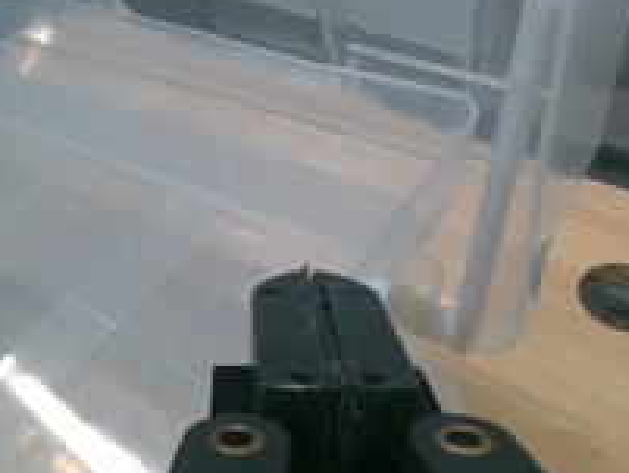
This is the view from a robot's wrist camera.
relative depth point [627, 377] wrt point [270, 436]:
27.8 centimeters
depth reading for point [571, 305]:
38.4 centimeters
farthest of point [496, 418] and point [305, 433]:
Point [496, 418]
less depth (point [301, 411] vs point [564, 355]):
Point [301, 411]
